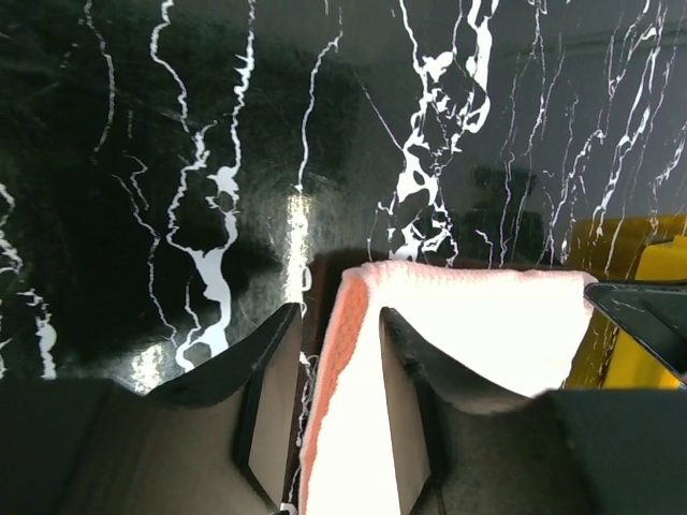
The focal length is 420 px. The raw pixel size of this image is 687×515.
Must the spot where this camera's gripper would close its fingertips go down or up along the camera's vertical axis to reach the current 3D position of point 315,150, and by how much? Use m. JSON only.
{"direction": "up", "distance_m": 0.061}

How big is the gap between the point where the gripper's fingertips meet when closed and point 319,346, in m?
0.044

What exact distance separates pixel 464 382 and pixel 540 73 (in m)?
0.217

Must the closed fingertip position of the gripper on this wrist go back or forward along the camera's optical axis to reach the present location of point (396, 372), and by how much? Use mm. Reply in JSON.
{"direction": "back", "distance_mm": 45}

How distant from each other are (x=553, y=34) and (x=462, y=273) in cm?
14.3

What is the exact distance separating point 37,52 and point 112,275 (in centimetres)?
6.2

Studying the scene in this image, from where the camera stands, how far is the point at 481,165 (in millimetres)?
222

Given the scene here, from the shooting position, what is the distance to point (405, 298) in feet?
0.624

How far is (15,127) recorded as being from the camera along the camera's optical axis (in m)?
0.105

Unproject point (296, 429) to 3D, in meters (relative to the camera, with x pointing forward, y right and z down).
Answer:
(0.194, -0.022, 0.078)

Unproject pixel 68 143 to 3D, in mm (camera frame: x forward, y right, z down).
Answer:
(112, -75, -32)

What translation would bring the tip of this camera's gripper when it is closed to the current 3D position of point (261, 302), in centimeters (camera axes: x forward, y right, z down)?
(1.4, -3.1, -0.3)

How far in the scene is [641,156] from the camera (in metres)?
0.348

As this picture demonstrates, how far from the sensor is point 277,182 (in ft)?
0.503

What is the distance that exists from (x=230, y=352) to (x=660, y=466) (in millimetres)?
82

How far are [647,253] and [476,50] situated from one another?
33.0 centimetres

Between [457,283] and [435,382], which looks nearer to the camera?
[435,382]

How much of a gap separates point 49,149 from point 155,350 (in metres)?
0.070

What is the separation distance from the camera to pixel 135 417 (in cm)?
4.2

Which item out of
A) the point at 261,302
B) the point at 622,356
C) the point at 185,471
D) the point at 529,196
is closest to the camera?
the point at 185,471

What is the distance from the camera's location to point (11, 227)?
11.0cm

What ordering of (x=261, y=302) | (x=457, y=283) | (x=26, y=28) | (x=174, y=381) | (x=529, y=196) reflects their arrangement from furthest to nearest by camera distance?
(x=529, y=196) > (x=457, y=283) > (x=261, y=302) > (x=26, y=28) > (x=174, y=381)

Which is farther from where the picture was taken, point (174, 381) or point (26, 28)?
point (26, 28)

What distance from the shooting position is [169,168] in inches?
5.11

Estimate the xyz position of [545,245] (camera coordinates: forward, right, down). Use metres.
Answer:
(0.290, 0.140, -0.011)

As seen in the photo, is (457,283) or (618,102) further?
(618,102)

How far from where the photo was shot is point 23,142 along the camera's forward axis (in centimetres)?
10.7
